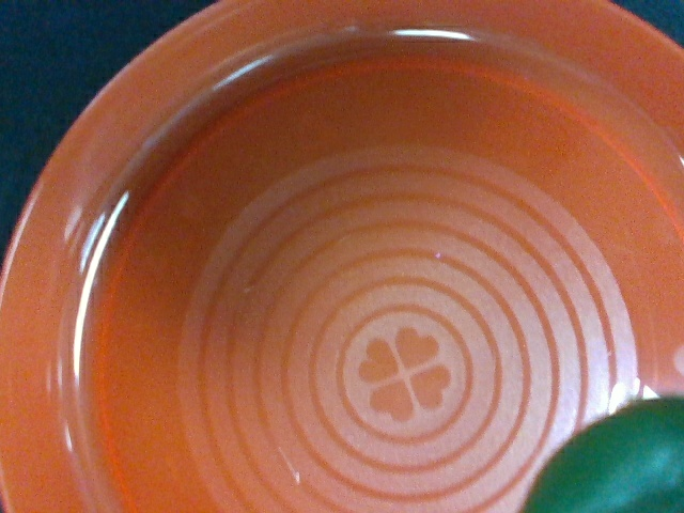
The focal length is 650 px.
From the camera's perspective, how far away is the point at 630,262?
0.516 feet

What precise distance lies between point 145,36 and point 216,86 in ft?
0.08

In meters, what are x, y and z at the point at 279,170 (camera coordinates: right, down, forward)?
(-0.016, -0.021, 0.160)

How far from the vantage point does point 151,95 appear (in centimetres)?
15.1

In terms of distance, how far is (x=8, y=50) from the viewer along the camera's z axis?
16.2 cm

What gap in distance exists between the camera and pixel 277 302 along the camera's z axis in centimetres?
16.0

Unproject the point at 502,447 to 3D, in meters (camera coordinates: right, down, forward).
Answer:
(0.039, 0.046, 0.158)

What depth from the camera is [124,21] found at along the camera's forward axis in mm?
161

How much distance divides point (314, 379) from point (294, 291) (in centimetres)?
2.2

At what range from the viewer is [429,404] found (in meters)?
0.16

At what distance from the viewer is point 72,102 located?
0.529 ft

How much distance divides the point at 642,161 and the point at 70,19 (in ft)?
0.47

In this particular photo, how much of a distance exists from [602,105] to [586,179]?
0.02 meters

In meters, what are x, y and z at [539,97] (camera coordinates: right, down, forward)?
(0.047, -0.038, 0.157)

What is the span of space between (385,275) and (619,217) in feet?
0.19

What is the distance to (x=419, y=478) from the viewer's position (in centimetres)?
15.9

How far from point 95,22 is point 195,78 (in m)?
0.03

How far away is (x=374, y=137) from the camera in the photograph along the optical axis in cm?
15.9
